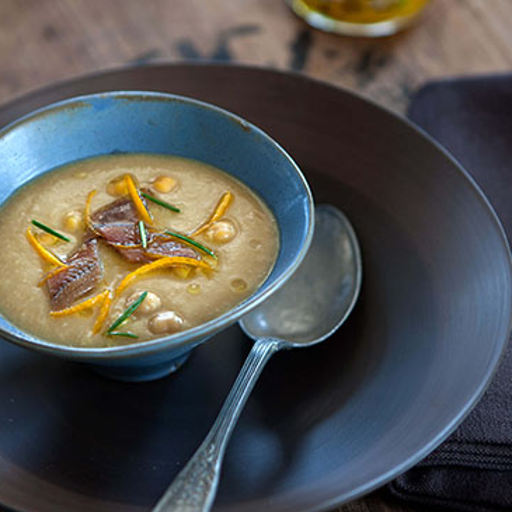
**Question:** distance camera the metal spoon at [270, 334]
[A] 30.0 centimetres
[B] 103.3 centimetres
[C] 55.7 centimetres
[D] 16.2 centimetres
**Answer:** [C]

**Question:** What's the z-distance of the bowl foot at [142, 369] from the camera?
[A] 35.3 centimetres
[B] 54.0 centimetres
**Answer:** [B]

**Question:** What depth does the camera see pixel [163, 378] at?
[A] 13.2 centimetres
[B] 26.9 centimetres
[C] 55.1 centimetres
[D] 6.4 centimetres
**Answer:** [C]

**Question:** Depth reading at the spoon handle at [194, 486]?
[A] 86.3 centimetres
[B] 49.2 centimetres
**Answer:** [B]

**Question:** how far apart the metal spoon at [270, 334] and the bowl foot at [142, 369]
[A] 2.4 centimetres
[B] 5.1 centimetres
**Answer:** [B]

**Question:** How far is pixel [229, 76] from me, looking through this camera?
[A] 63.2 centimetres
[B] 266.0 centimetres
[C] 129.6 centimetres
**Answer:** [A]

